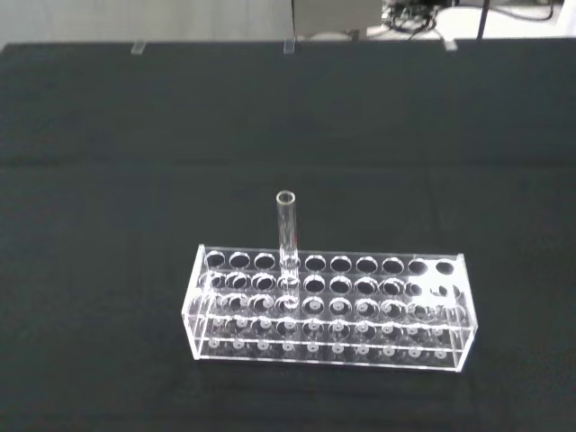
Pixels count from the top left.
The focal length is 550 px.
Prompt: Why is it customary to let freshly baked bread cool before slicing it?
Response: Cooling allows the crumb to set, so that the bread slices cleanly without becoming gummy.

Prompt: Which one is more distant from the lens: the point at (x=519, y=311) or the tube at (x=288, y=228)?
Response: I'd go with the point at (x=519, y=311).

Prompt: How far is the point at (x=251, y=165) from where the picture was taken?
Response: It's 0.722 meters away.

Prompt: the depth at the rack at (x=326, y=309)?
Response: 0.495 meters or so.

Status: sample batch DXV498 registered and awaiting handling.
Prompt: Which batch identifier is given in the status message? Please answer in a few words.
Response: Batch DXV498

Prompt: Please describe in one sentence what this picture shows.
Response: A clear plastic rack with rows of round holes, holding a single transparent test tube, stands on a surface covered in dark cloth.

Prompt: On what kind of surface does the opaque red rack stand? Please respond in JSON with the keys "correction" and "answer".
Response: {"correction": "The rack is clear and colourless, not opaque red.", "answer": "It stands on a dark cloth-covered surface."}

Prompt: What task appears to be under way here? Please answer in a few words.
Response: Placing or removing a test tube

